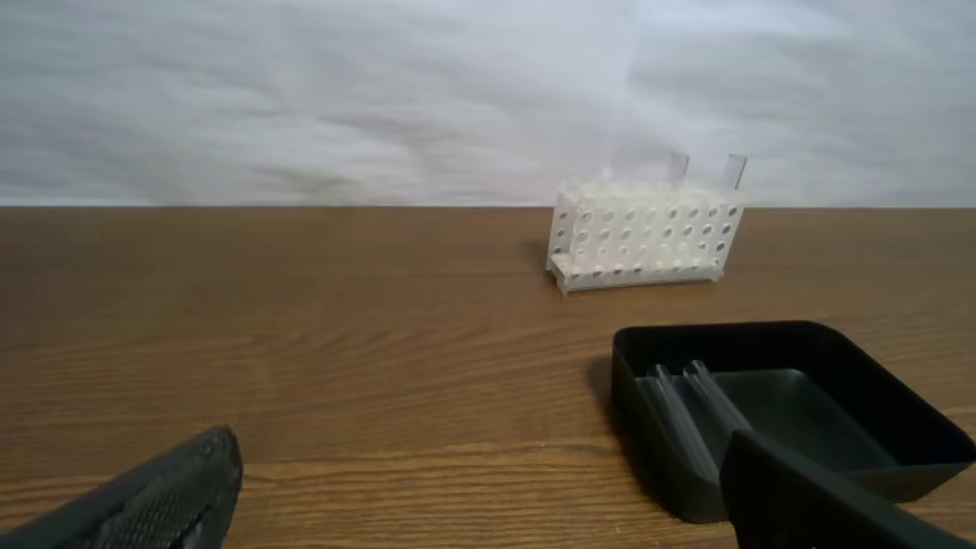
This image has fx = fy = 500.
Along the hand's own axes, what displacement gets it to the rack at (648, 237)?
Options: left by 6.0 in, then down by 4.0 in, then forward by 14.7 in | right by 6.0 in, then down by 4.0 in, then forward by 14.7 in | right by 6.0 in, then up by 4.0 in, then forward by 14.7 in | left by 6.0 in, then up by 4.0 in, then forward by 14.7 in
right by 6.0 in, then down by 4.0 in, then forward by 14.7 in
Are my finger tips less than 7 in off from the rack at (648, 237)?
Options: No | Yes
No
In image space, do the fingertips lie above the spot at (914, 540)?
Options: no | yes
yes
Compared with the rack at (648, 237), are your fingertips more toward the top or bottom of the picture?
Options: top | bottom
bottom
